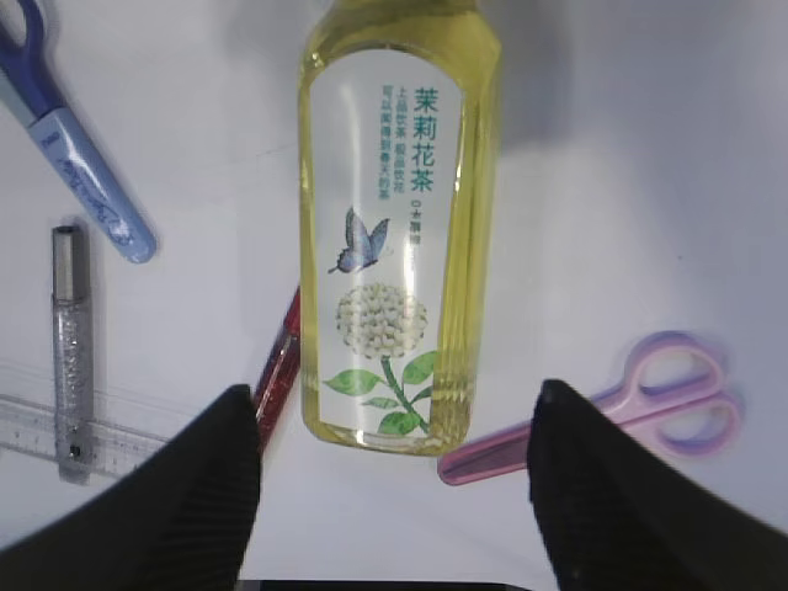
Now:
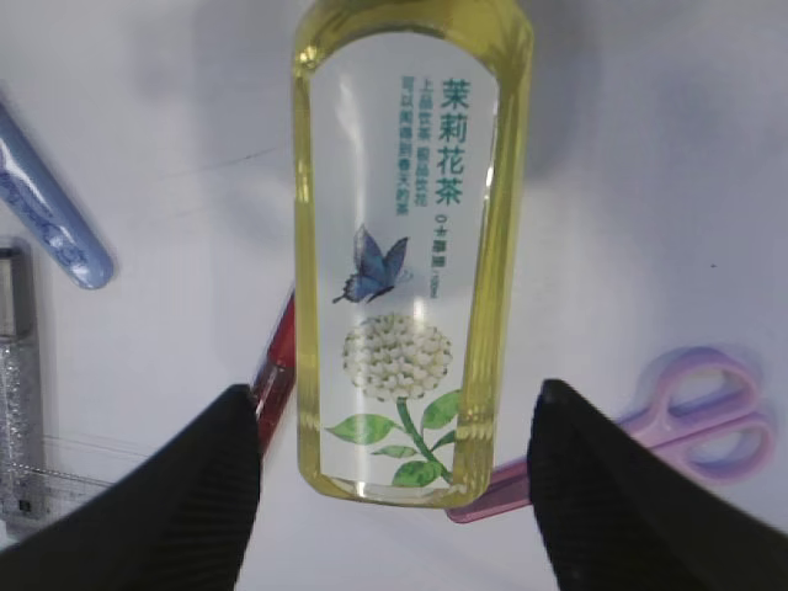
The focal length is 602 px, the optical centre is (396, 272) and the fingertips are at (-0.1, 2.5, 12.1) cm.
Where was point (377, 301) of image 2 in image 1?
[364, 272]
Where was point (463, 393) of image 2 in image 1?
[438, 357]
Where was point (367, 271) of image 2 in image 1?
[356, 247]
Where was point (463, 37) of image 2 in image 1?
[431, 54]
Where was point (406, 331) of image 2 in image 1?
[389, 299]
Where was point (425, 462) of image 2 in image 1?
[405, 413]
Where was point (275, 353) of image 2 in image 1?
[289, 324]
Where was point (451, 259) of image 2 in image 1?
[425, 237]
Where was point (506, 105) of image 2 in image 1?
[469, 110]
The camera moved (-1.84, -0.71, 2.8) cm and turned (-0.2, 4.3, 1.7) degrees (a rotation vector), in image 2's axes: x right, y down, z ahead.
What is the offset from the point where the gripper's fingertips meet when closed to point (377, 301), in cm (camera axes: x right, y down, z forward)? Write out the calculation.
Match in image 1: (364, 272)
Lens distortion: small
Without the rotation = (364, 272) rotated by (0.2, -4.3, -1.7) degrees = (318, 272)
Shift in x = 318 - 377 = -59 px
Pixels from centre = 318 - 396 = -78 px
Depth = (focal length * move right - pixels from centre * move ahead) / shift = (602 * (-1.84) - (-78) * 2.8) / (-59) = (-1107.68 - (-218.4)) / (-59) = -889.28 / (-59) = 15.1 cm
Right of the camera = (x - centre x) * depth / focal length = (377 - 396) * 15.1 / 602 = -0.5 cm
Down from the camera = (y - centre y) * depth / focal length = (301 - 272) * 15.1 / 602 = 0.7 cm
Offset = (right, down, depth) - fingertips = (-0.5, 0.7, 15.1) - (-0.1, 2.5, 12.1) = (-0.4, -1.8, 3.0) cm
If I closed now, would that point be between the fingertips? no
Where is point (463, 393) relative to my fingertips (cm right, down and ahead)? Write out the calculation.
Match in image 1: (438, 357)
Lens distortion: small
Without the rotation = (438, 357) rotated by (0.2, -4.3, -1.7) degrees = (395, 354)
Shift in x = 395 - 463 = -68 px
Pixels from centre = 395 - 396 = -1 px
Depth = (focal length * move right - pixels from centre * move ahead) / shift = (602 * (-1.84) - (-1) * 2.8) / (-68) = (-1107.68 - (-2.8)) / (-68) = -1104.88 / (-68) = 16.2 cm
Right of the camera = (x - centre x) * depth / focal length = (463 - 396) * 16.2 / 602 = 1.8 cm
Down from the camera = (y - centre y) * depth / focal length = (393 - 272) * 16.2 / 602 = 3.3 cm
Offset = (right, down, depth) - fingertips = (1.8, 3.3, 16.2) - (-0.1, 2.5, 12.1) = (1.9, 0.8, 4.1) cm
If I closed now, would that point be between the fingertips? no
